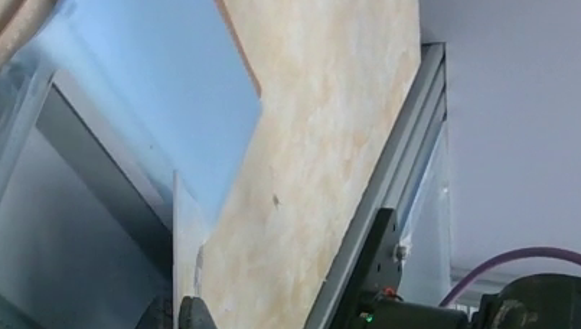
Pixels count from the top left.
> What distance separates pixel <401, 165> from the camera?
I'd say 20.0 inches.
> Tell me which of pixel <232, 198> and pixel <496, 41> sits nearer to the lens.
Pixel <232, 198> is closer.
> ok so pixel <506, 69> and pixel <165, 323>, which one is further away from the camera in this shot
Pixel <506, 69> is further.
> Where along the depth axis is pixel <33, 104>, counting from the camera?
Somewhere near 4.9 inches.
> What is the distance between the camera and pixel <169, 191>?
About 7.0 inches.
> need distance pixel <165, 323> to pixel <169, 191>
roughly 2.6 inches
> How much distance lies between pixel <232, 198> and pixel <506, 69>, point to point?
Estimated: 17.1 inches.
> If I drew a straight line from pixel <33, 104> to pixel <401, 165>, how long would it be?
Roughly 16.0 inches in a straight line.
